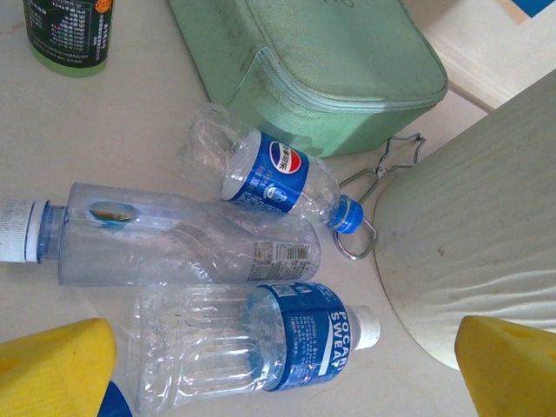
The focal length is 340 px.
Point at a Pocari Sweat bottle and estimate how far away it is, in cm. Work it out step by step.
Pixel: (205, 340)
Opposite edges: (245, 285), (258, 390)
Apparent size = sqrt((258 - 245)**2 + (390 - 285)**2) = 106 px
Actual size ~ 5.6 cm
Depth = focal length * actual size / apparent size = 340 * 5.6 / 106 = 18.0 cm
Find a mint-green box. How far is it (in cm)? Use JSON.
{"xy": [331, 76], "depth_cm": 24.7}
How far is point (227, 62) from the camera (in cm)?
26.1
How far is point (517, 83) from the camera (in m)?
0.602
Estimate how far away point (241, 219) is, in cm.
21.3
